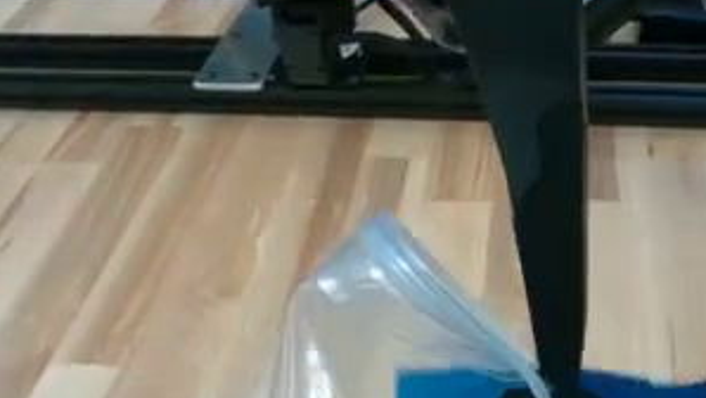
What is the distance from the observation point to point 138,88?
0.589m

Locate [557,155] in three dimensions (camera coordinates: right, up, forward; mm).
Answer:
(31, 7, 115)

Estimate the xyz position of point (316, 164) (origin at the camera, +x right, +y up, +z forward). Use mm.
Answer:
(-22, 21, 516)

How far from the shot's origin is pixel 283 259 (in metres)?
0.450

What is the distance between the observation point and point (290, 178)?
1.668ft

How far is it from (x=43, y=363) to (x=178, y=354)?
7.1 cm

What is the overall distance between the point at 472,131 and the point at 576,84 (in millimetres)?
413

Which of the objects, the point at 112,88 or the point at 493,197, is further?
the point at 112,88

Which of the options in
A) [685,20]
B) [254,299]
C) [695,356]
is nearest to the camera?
[695,356]

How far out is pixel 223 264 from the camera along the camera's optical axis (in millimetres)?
455

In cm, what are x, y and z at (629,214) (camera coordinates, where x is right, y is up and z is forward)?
(16.4, -0.9, 44.0)

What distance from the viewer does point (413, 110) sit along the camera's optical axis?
0.537 m

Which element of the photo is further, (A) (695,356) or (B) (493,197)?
(B) (493,197)

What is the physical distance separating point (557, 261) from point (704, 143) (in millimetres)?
415

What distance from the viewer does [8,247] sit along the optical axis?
0.492 m

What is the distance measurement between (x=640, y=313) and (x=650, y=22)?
260 mm

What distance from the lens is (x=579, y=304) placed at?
0.117 m

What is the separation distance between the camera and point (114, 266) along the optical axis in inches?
18.34

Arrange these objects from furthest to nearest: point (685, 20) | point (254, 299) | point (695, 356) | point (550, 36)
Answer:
point (685, 20) > point (254, 299) > point (695, 356) > point (550, 36)

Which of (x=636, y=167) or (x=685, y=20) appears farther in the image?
(x=685, y=20)

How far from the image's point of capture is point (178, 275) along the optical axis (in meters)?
0.451

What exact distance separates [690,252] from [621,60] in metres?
0.169

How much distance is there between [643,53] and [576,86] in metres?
0.449
